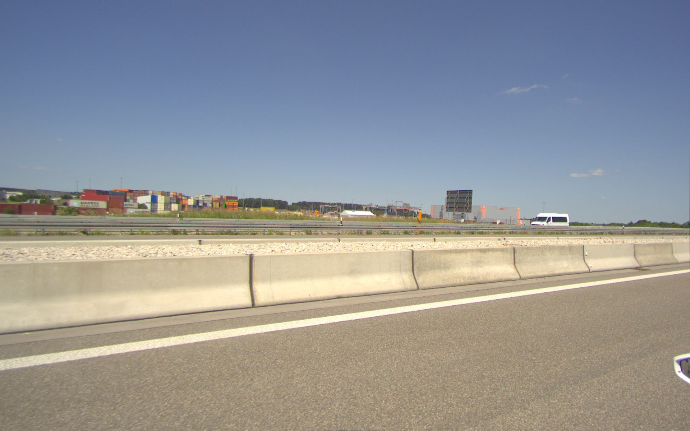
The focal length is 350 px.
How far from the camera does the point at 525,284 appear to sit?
26.1ft

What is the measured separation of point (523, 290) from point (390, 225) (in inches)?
901

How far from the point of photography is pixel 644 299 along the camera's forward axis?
6.84m

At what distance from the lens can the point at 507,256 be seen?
30.8ft

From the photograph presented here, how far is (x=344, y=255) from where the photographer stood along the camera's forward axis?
681cm

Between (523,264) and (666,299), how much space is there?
305 centimetres

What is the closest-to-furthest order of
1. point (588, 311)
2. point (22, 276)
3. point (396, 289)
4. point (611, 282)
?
1. point (22, 276)
2. point (588, 311)
3. point (396, 289)
4. point (611, 282)

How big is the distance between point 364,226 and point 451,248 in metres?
20.7

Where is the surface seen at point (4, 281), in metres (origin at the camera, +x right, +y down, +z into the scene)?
(-4.20, 0.74, 4.33)

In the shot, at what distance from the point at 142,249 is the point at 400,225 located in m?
26.4

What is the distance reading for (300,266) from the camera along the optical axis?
633 cm

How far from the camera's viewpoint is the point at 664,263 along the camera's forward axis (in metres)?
13.1

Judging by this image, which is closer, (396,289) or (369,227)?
(396,289)

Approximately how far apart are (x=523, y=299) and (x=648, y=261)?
1051 cm

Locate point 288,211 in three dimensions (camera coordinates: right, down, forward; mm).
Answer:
(-6914, -751, 40964)

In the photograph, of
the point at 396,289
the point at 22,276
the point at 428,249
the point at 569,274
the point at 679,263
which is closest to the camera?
the point at 22,276

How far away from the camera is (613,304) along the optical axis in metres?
6.40

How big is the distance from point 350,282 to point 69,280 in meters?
4.28

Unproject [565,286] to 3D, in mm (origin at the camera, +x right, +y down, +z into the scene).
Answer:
(4909, 1480, 7984)

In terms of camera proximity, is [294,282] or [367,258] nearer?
[294,282]

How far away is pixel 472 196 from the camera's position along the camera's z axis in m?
53.6

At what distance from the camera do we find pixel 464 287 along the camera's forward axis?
7.58m

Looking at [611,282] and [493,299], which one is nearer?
[493,299]
